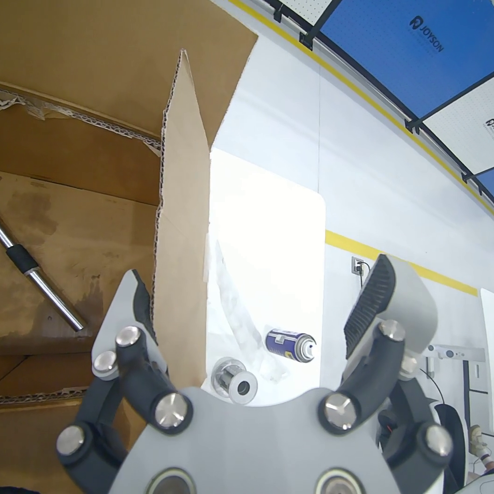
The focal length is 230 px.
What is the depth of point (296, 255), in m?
0.486
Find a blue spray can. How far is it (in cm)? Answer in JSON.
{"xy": [288, 344], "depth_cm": 35.4}
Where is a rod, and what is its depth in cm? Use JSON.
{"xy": [29, 267], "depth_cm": 26.3}
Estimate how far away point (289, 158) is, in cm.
142.1
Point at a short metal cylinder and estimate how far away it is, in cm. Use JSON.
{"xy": [234, 381], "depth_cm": 31.6}
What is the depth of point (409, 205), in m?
2.089
